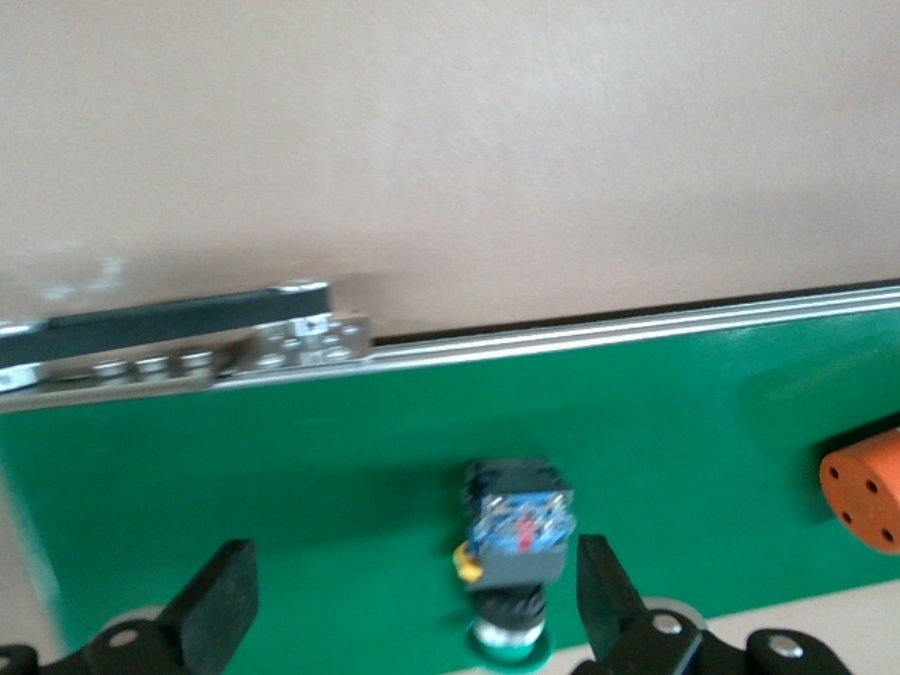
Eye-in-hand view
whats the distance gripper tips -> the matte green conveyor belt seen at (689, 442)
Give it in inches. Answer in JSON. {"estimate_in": 5.1}
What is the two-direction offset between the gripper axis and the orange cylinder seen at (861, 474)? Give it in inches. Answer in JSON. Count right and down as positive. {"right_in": 7.2, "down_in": -0.1}
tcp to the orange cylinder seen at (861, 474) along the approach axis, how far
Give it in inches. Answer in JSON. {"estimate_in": 2.5}
